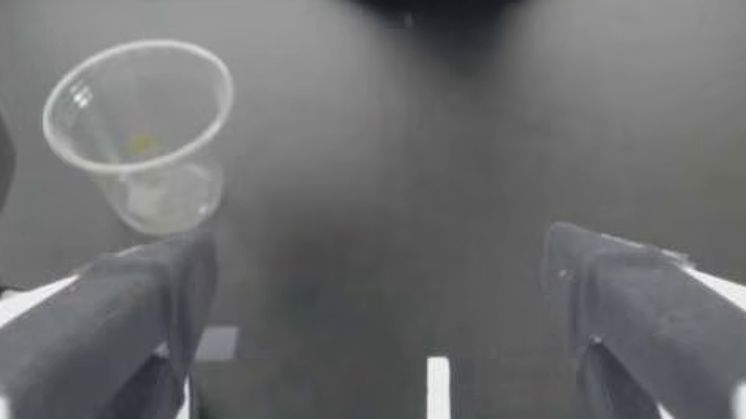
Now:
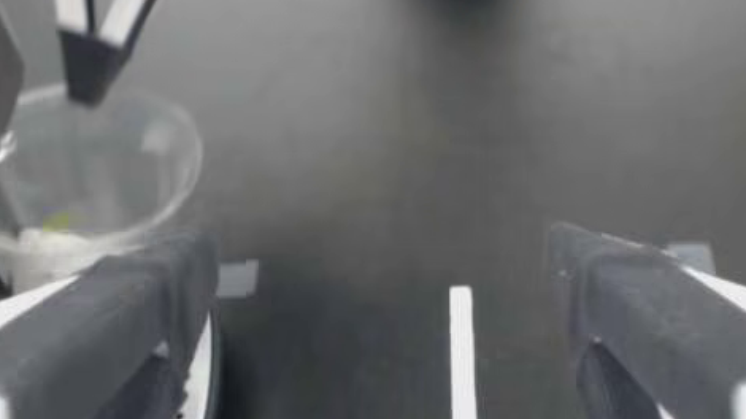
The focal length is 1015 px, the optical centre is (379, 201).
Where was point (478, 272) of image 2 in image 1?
[456, 343]
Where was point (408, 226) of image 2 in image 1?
[388, 294]
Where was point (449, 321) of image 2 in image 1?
[427, 392]
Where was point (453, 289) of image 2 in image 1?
[430, 359]
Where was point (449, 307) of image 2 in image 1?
[427, 378]
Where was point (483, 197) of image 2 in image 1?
[462, 267]
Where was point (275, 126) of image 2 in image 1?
[260, 190]
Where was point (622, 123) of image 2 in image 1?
[599, 196]
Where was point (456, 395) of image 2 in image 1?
out of view
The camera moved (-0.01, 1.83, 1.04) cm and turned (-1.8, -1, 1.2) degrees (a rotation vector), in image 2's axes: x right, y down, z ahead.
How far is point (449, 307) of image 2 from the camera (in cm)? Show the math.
Match in image 1: (427, 378)
Lens distortion: small
Corrected for the turn = (427, 378) rotated by (1.8, 1, -1.2) degrees = (448, 344)
Parallax in y = 344 - 307 = 37 px
Pixels from centre = 344 - 201 = 143 px
Depth = (focal length × move down - pixels from centre × move ahead) / parallax = (1015 × 1.83 - 143 × 1.04) / 37 = (1857.45 - 148.72) / 37 = 1708.73 / 37 = 46.2 cm
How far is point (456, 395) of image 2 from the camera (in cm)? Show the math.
Match in image 1: out of view, so can't triangulate
Depth ≈ 42.5 cm
